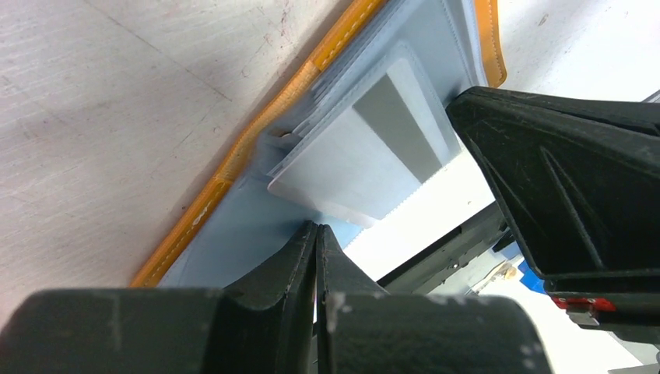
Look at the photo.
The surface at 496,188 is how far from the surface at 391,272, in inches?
It's about 6.9 inches.
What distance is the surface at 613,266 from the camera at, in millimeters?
It's roughly 116 millimeters from the lens.
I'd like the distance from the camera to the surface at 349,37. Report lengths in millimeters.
Somewhere near 96 millimeters.
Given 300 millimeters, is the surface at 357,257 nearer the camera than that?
yep
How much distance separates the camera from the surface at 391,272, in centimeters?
The surface at 391,272 sits about 29.6 centimeters away.
